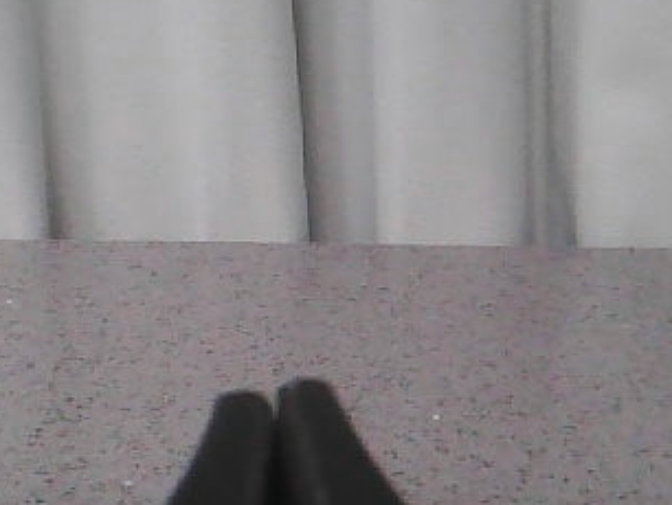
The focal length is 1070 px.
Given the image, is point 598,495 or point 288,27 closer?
point 598,495

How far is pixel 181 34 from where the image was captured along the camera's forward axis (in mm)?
642

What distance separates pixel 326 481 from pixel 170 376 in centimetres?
45.0

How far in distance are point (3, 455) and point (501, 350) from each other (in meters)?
0.250

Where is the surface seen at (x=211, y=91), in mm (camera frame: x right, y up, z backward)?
(-76, 99, -649)

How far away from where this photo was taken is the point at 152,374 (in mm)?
535

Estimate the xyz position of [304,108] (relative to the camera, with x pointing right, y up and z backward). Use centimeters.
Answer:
(-2.0, 9.1, -67.7)

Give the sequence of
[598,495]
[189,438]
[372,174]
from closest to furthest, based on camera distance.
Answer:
[598,495]
[189,438]
[372,174]

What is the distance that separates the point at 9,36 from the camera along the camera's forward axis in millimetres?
646

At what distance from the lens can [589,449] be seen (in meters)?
0.479

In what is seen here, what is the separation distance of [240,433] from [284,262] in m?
0.561

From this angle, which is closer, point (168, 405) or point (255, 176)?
point (168, 405)

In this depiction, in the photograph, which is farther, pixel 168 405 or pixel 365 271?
pixel 365 271

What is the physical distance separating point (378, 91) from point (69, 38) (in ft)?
0.655

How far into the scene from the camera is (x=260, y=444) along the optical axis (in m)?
0.099

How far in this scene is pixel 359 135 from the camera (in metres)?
0.680

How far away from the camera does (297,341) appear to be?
56.7 cm

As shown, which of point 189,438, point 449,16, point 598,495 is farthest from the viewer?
point 449,16

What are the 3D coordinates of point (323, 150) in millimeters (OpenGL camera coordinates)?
(-8, 66, -686)

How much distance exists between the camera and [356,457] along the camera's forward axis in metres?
0.097

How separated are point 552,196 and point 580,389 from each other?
0.199 meters

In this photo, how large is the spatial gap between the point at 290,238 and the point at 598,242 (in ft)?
0.637

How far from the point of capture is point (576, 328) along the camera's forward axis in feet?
1.914
